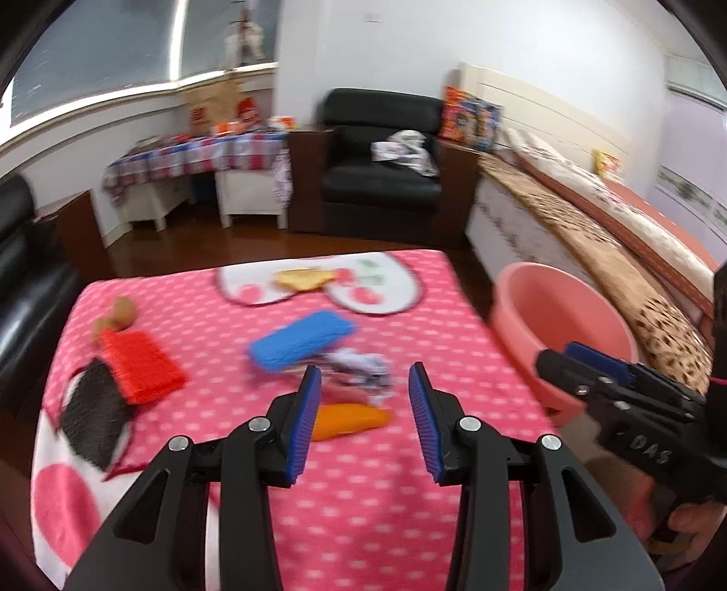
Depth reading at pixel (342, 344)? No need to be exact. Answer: Around 26 centimeters.
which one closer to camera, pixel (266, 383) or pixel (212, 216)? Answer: Pixel (266, 383), it seems.
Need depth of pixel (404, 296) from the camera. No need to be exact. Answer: I'd estimate 32 centimeters.
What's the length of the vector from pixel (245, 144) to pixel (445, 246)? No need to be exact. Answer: ~113 centimeters
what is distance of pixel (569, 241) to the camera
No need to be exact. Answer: Maybe 58 centimeters.
